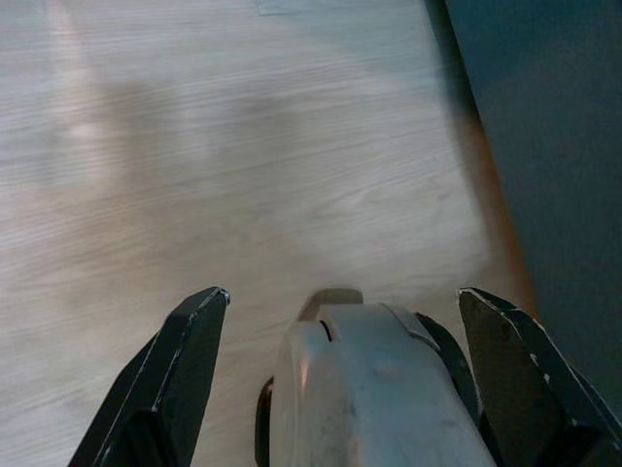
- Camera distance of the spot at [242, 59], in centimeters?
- about 48.5 cm
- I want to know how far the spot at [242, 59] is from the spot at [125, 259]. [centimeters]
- about 27.3 cm
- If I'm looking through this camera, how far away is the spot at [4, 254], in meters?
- about 0.383 m
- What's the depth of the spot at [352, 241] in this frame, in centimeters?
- about 49.1 cm
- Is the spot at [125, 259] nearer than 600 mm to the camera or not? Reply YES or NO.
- YES
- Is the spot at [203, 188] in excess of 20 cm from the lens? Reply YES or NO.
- YES
